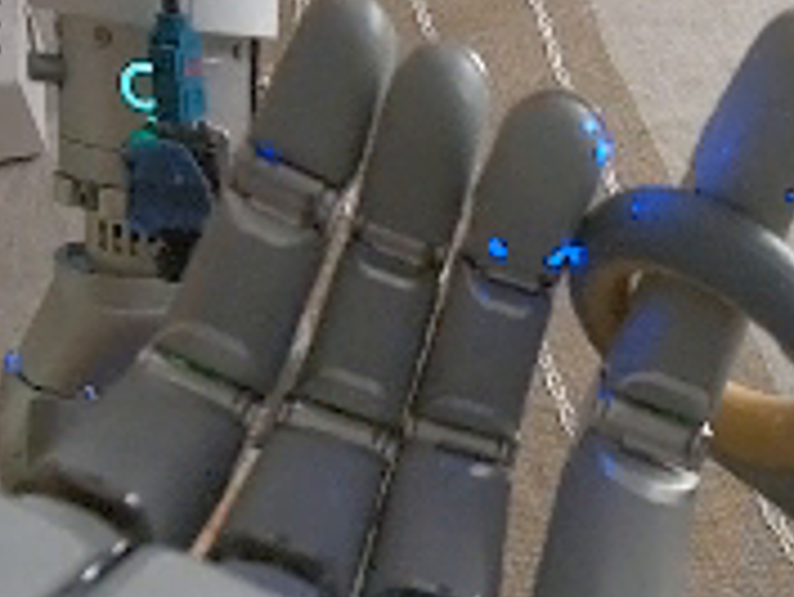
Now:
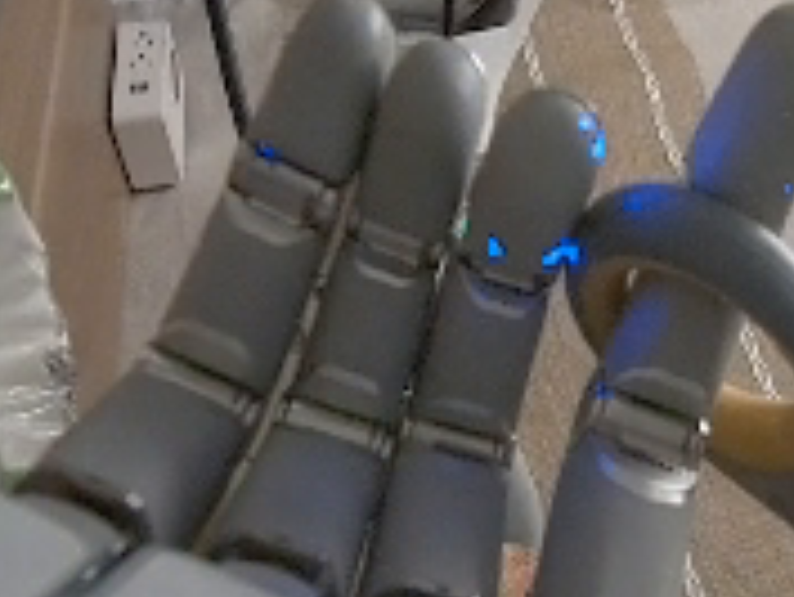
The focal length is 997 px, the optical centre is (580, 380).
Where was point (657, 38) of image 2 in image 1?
out of view
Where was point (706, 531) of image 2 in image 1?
hidden
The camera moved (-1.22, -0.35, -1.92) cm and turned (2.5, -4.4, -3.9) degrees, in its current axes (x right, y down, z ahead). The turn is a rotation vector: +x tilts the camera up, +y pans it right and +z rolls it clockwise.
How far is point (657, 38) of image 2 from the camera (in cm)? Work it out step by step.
Same point in image 1: out of view, so can't triangulate
Depth ≈ 103.5 cm
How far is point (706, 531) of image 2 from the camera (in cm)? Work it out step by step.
Same point in image 1: hidden, so can't triangulate
Depth ≈ 70.3 cm
